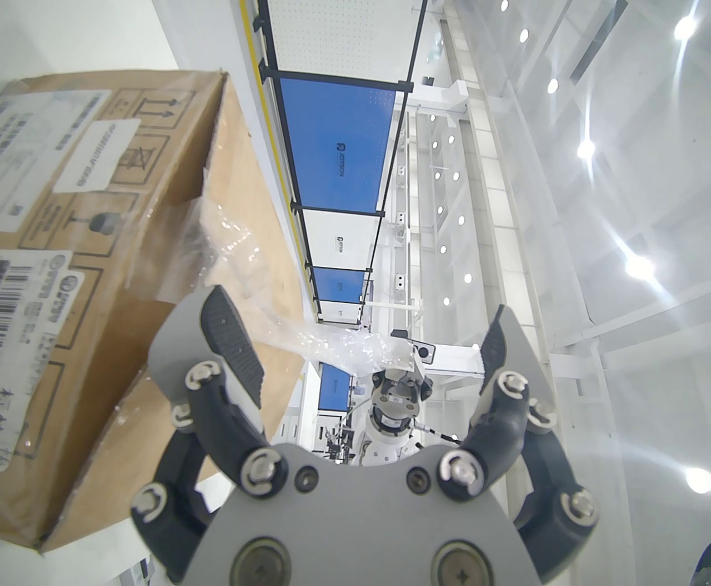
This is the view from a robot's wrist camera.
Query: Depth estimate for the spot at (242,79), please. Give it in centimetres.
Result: About 171.1 cm from the camera.
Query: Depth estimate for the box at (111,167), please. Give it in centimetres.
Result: About 11.8 cm from the camera.
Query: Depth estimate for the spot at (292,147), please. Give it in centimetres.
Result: About 252.9 cm from the camera.
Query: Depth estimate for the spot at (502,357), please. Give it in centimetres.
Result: About 9.5 cm from the camera.
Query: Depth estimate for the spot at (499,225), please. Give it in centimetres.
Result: About 515.3 cm from the camera.
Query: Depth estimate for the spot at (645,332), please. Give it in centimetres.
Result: About 307.8 cm from the camera.
